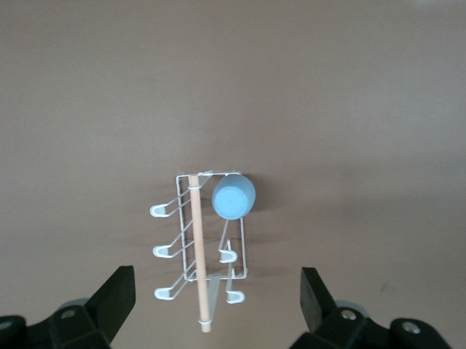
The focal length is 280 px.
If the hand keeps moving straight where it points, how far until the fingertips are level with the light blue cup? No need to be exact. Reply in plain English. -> The forward offset of the light blue cup from the gripper's fingertips along the gripper's pointing direction is 11 inches.
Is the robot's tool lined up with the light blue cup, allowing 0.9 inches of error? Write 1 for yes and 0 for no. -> 1
